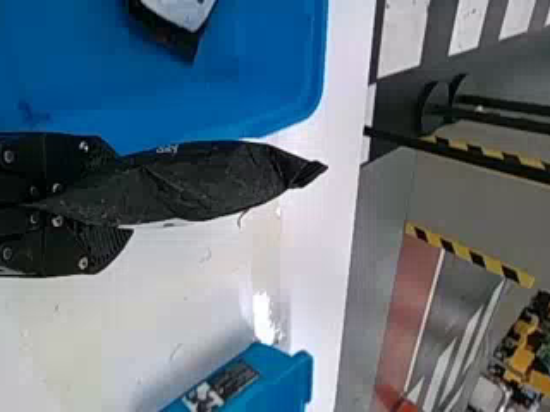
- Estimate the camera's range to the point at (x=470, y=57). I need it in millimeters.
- 2483 millimeters
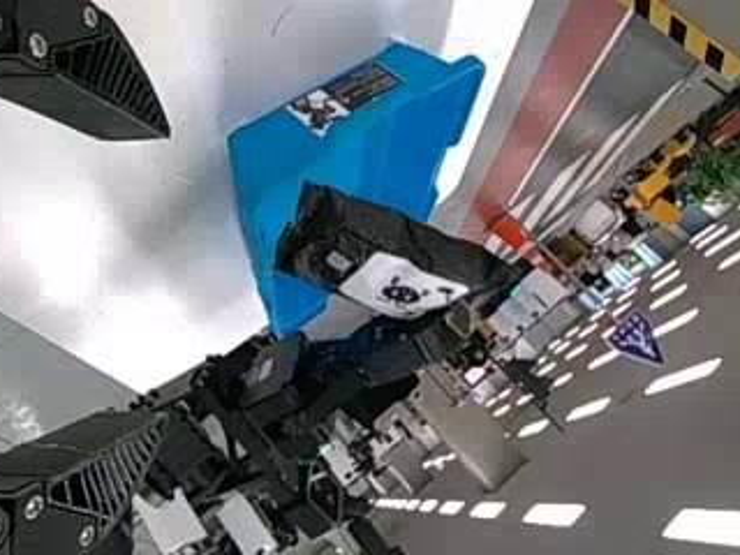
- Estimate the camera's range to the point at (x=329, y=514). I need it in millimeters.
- 414 millimeters
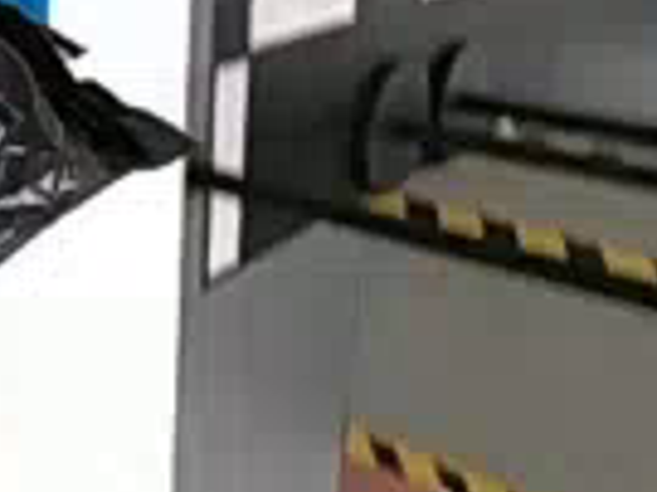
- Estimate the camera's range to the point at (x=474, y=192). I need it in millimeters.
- 2676 millimeters
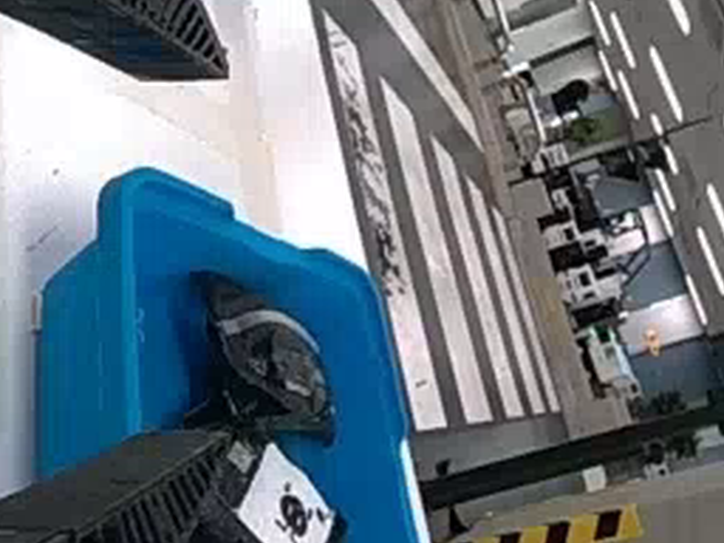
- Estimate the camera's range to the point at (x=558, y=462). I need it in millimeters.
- 1522 millimeters
